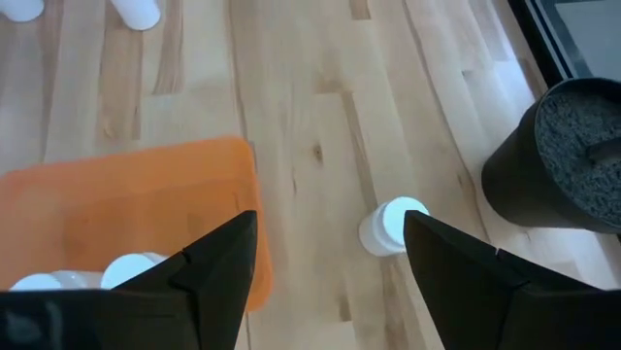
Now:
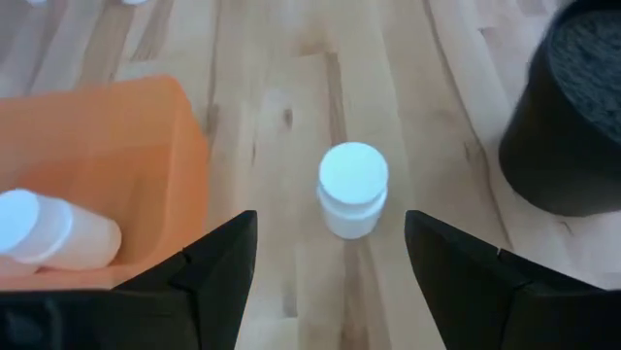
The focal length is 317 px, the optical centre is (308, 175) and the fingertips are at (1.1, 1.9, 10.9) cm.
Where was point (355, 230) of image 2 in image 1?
[387, 249]
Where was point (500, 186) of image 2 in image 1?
[483, 205]
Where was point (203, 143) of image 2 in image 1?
[253, 182]
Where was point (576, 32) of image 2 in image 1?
[545, 111]
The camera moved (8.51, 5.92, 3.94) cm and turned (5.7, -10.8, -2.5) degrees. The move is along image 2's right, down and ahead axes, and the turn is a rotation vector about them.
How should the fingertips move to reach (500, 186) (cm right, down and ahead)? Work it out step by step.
Match in image 1: (483, 205)
Lens distortion: small
With the camera's turn undone = (483, 205) rotated by (-5.7, 10.8, 2.5) degrees = (573, 254)
Disparity in x = 573 - 500 = 73 px
Pixels from centre = 573 - 308 = 265 px
Depth = (focal length * move right - pixels from centre * move ahead) / disparity = (317 * 8.51 - 265 * 3.94) / 73 = (2697.67 - 1044.1) / 73 = 1653.57 / 73 = 22.7 cm
Right of the camera ~ 13.9 cm
Down from the camera ~ 0.8 cm
Offset = (right, down, depth) - fingertips = (13.9, 0.8, 22.7) - (1.1, 1.9, 10.9) = (12.8, -1.1, 11.8) cm
Is that point where the fingertips would close? no
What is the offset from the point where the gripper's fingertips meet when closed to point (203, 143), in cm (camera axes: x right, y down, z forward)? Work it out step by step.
Match in image 1: (253, 182)
Lens distortion: small
With the camera's turn undone = (253, 182) rotated by (-5.7, 10.8, 2.5) degrees = (312, 212)
Disparity in x = 312 - 203 = 109 px
Pixels from centre = 312 - 308 = 4 px
Depth = (focal length * move right - pixels from centre * move ahead) / disparity = (317 * 8.51 - 4 * 3.94) / 109 = (2697.67 - 15.76) / 109 = 2681.91 / 109 = 24.6 cm
Right of the camera = (x - centre x) * depth / focal length = (203 - 308) * 24.6 / 317 = -8.1 cm
Down from the camera = (y - centre y) * depth / focal length = (143 - 175) * 24.6 / 317 = -2.5 cm
Offset = (right, down, depth) - fingertips = (-8.1, -2.5, 24.6) - (1.1, 1.9, 10.9) = (-9.2, -4.4, 13.7) cm
Is that point where the fingertips would close? no
